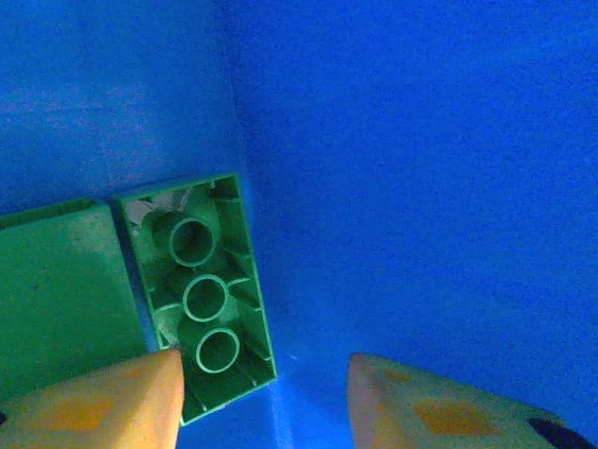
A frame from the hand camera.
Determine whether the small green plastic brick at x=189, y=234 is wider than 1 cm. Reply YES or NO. YES
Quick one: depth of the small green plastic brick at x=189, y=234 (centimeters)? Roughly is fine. About 11 cm.
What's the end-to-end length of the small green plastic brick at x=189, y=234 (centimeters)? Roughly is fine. Roughly 6 cm.
